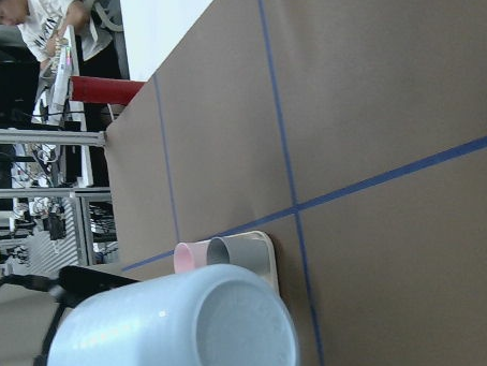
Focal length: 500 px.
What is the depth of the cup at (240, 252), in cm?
77.9
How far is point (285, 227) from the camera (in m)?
0.73
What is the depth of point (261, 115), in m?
0.77
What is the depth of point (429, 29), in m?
0.50
